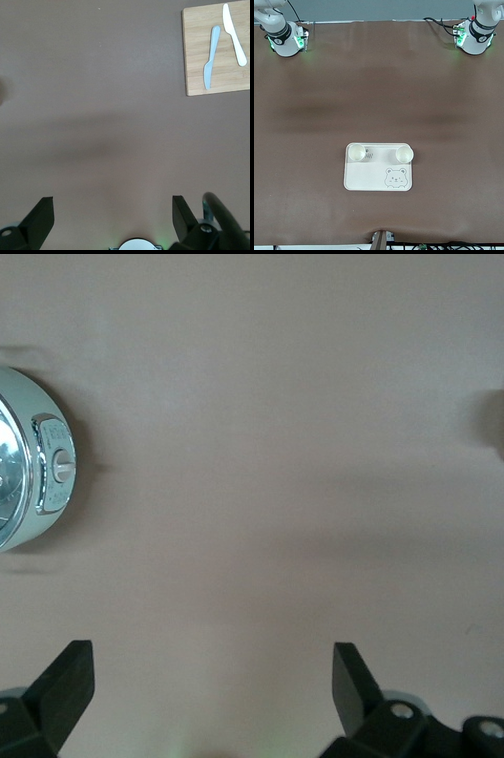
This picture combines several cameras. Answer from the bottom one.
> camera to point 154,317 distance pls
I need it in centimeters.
53.2 cm.
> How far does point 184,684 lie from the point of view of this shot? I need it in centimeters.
63.5 cm.
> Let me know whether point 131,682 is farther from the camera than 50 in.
Nope.
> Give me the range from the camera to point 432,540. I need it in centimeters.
59.2 cm.
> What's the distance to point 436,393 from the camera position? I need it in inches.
21.8 in.
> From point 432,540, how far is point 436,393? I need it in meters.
0.205 m.
